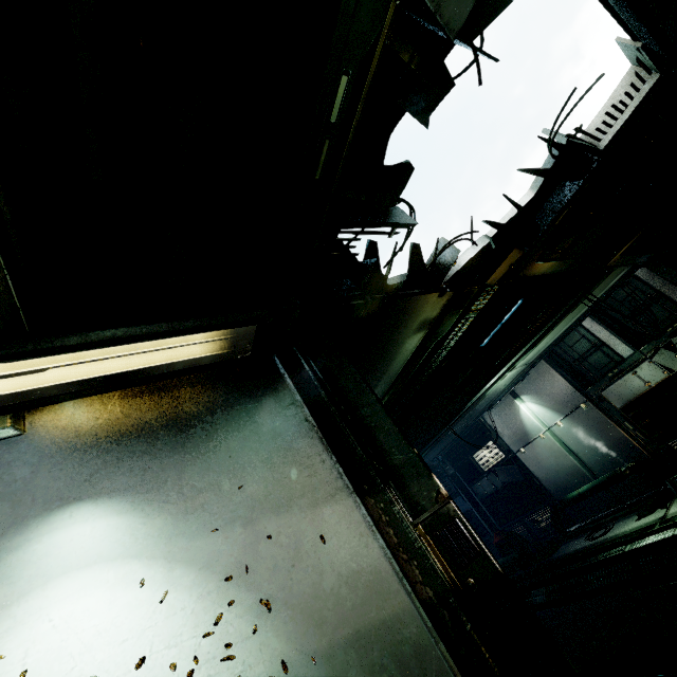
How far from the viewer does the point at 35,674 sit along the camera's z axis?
950 millimetres

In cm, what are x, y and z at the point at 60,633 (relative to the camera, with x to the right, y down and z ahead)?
(-83, 89, 102)

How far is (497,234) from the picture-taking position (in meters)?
3.90

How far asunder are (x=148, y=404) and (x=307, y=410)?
781mm

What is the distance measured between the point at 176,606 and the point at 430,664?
0.94 meters

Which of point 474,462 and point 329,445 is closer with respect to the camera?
point 329,445

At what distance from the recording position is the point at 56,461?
1323 millimetres

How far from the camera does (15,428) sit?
1.36m

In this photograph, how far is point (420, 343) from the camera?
4656 millimetres

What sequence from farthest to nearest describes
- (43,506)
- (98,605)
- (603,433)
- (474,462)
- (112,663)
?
1. (474,462)
2. (603,433)
3. (43,506)
4. (98,605)
5. (112,663)

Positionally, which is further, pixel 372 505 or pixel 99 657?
pixel 372 505

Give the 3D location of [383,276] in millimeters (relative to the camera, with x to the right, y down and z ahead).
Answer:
(437, -602, 3291)

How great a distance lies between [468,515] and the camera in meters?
14.0

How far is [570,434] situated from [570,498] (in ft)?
6.51

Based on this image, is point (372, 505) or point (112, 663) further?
point (372, 505)

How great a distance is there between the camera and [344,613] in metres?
1.28

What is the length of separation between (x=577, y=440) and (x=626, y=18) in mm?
11365

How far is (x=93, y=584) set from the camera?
3.66ft

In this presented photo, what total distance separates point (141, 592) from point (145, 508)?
0.28m

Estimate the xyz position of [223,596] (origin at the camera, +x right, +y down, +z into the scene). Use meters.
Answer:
(-0.41, 0.91, 1.20)

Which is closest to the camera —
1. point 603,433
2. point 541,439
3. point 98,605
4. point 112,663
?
point 112,663

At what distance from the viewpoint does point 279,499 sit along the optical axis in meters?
1.49

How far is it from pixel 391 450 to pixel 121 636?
131 centimetres
